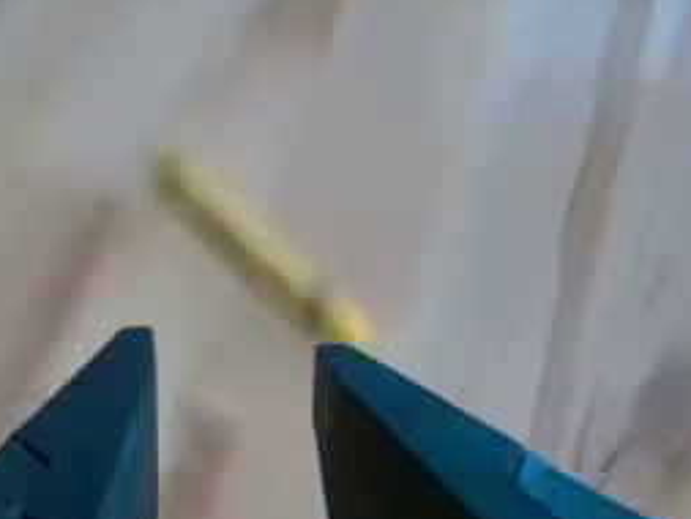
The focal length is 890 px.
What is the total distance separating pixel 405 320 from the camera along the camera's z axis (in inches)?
9.95

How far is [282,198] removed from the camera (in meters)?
0.274

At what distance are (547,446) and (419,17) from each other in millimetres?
151

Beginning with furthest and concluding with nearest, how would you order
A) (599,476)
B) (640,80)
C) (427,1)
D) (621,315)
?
(427,1) > (640,80) > (621,315) > (599,476)

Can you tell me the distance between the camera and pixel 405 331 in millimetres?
251

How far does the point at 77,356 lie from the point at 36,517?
0.643ft

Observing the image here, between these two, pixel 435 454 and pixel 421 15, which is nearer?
pixel 435 454

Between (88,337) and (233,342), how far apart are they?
43mm

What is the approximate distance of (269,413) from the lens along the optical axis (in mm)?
239

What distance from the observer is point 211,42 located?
310 millimetres

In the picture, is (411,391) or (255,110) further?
(255,110)

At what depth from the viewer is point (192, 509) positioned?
0.743ft

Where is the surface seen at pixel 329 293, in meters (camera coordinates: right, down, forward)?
(-0.006, 0.010, 0.257)

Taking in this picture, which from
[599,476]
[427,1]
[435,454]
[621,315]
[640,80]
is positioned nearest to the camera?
[435,454]

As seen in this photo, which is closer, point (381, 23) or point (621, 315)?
point (621, 315)

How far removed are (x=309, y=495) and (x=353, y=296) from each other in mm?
58

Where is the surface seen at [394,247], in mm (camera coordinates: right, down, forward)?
(13, -4, 264)

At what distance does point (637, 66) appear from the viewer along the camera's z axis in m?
0.295

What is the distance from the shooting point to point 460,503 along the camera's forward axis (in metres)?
0.071

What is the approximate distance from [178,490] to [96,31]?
175 mm

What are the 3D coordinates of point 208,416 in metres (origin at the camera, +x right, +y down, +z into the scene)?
(-0.037, 0.042, 0.239)

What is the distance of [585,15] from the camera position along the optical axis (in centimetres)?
30.8

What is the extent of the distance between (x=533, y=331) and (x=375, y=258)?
4.7cm
